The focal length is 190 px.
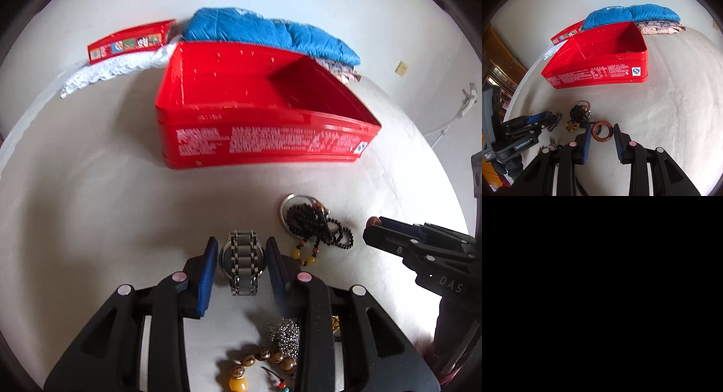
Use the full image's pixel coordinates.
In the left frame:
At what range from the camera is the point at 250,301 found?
121 mm

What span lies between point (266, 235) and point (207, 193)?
6.1 cm

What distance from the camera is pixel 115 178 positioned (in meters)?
0.15

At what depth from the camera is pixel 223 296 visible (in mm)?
120

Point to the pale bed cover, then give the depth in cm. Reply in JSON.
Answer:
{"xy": [90, 211], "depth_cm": 13.0}

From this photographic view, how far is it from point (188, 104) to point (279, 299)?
0.806 ft

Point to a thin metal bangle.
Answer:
(286, 205)

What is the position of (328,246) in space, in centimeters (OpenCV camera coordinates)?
(7.8, 4.3, 15.1)

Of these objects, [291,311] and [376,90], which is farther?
[376,90]

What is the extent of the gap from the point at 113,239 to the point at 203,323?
0.10 metres

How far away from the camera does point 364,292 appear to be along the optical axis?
0.06 metres

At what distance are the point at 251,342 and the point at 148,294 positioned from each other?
85 mm

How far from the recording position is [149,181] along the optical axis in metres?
0.16

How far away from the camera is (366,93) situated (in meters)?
0.42

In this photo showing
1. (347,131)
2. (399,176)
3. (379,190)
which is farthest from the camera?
(399,176)

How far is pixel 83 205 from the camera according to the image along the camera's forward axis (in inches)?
5.13

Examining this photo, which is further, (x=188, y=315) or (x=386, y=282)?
(x=386, y=282)

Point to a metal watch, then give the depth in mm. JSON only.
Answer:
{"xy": [242, 260], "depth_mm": 110}

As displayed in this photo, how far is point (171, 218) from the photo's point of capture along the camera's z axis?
0.14m

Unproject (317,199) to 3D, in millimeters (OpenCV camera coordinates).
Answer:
(76, 1, 175)
